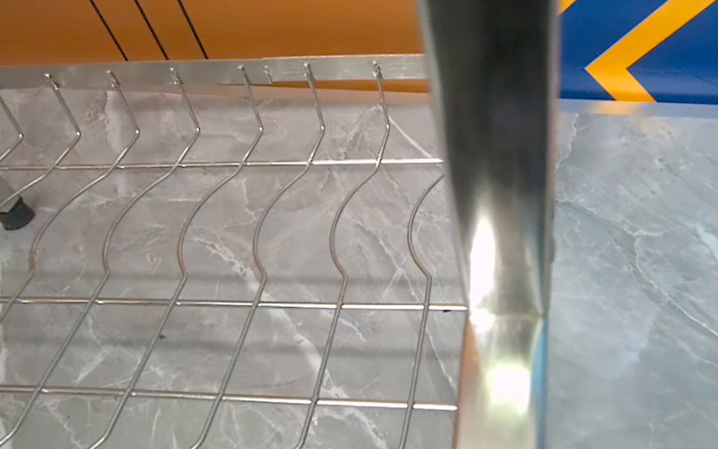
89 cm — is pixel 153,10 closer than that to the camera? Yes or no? Yes.
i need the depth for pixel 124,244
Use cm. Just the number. 34.9
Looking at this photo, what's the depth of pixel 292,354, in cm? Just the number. 26.9
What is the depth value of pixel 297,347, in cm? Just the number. 27.1
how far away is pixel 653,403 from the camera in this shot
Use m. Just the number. 0.202
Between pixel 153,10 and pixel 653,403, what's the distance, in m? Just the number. 0.426
